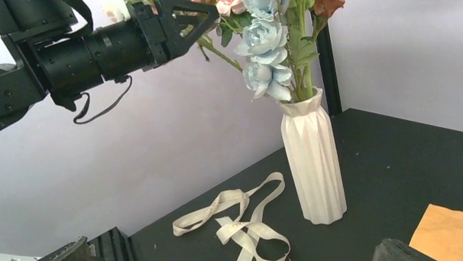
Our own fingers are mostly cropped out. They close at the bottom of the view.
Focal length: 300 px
[request] How far is the vase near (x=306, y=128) from the end effector fingertips (centimetres)? Number only.
[reply] 38.6
